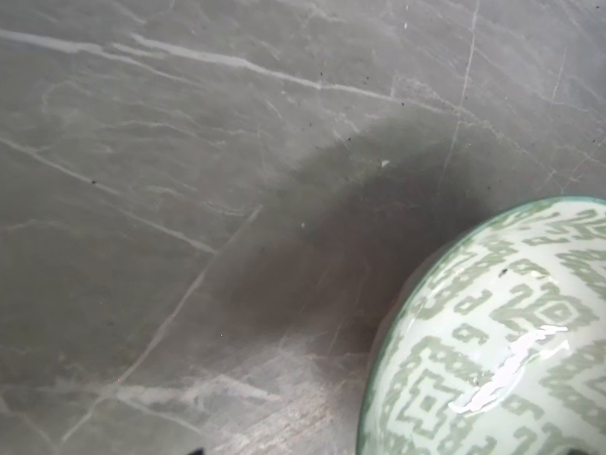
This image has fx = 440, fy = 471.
1. Determine whether point [517, 122] is located at a distance greater than 30 centimeters from the camera. Write 1 for yes and 0 for no.
0
2. How much distance separates the camera from point [73, 94]?
14.6 centimeters
3. Please give distance of point [75, 131] from point [73, 94].
1.0 centimeters
4. Could you estimate how far point [319, 68] is from the camera?
15.3 centimeters
